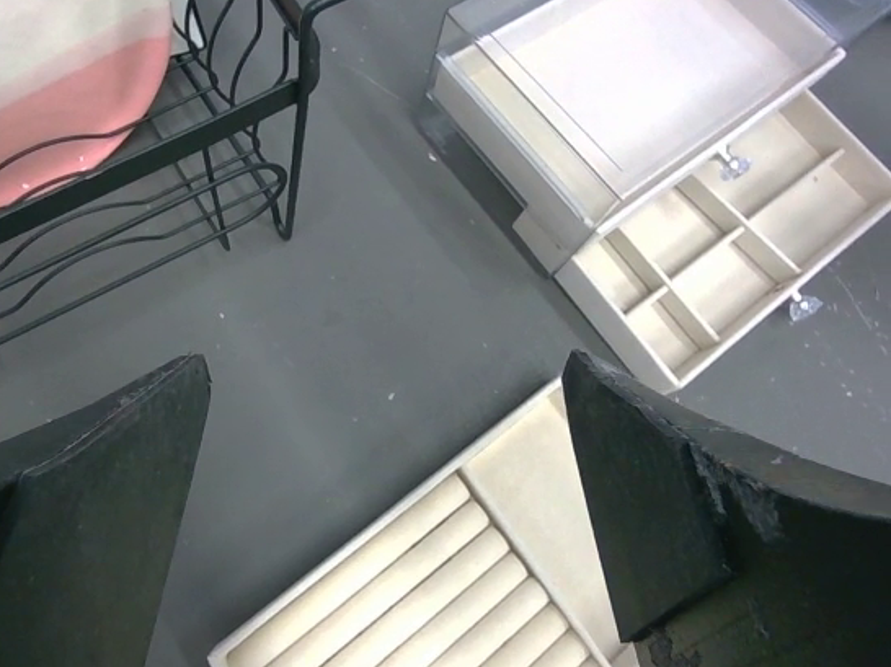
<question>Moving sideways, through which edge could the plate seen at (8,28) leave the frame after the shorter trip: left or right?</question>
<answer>left</answer>
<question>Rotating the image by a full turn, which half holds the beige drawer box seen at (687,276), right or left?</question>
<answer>right</answer>
